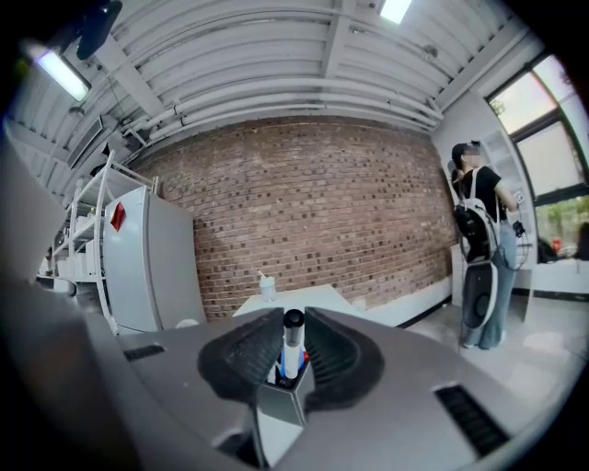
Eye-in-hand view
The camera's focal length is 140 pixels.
1. whether point (270, 289) is farther from the viewer than the brick wall @ (305, 211)
Answer yes or no.
No
2. What's the camera's distance to point (368, 217) in metres?
1.238 metres
3. How far is point (393, 309) away from point (393, 229) in metres?
0.819 metres
4. depth from camera for point (386, 313)
[metres]
1.130 metres
5. What's the depth to point (393, 309) in metres?
1.142 metres
6. What's the depth to point (300, 109) in metres?
1.244 metres
7. Looking at this photo, what's the depth of point (393, 229) in metres?
1.247 metres
8. Check whether the distance from the camera to point (210, 280) is below 0.5 metres. Answer yes or no.
No
